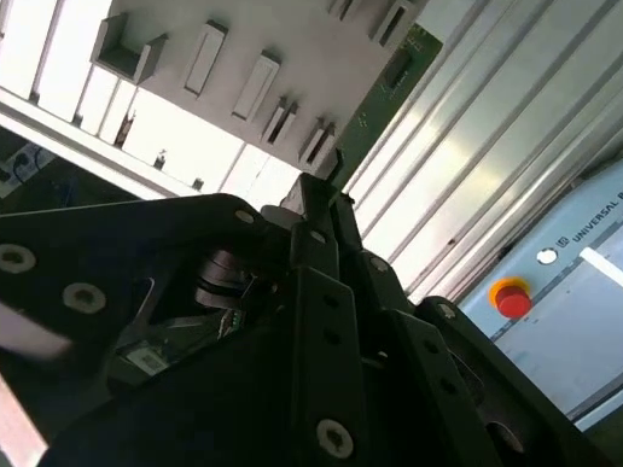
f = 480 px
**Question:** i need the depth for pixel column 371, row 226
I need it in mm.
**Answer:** Around 464 mm.

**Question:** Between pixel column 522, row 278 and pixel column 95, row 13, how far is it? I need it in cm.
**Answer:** Around 43.1 cm.

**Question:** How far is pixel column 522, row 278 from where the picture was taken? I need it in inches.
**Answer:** Around 17.6 in.

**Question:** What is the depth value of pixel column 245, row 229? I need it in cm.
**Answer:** Around 11.3 cm.

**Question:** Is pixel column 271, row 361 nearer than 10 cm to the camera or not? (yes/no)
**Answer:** Yes.

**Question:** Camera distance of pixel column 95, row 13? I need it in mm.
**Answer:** Around 369 mm.

